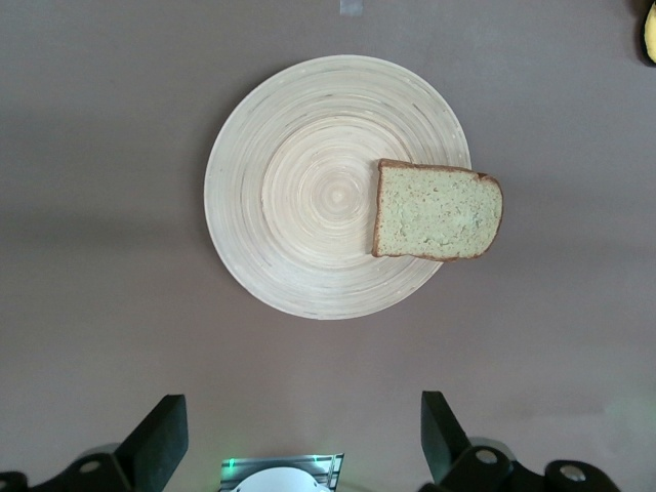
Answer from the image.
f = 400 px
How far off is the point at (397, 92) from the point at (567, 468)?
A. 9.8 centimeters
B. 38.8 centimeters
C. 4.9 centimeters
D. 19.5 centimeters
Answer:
B
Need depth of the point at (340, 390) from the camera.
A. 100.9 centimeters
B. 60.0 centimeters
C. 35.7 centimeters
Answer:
B
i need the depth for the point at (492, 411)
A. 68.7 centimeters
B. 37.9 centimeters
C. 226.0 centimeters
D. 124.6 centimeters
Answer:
A
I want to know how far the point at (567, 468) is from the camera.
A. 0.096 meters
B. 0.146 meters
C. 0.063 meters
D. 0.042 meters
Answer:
A
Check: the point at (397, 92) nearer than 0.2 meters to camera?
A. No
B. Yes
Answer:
A
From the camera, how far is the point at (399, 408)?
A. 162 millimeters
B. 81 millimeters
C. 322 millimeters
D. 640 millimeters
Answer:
D
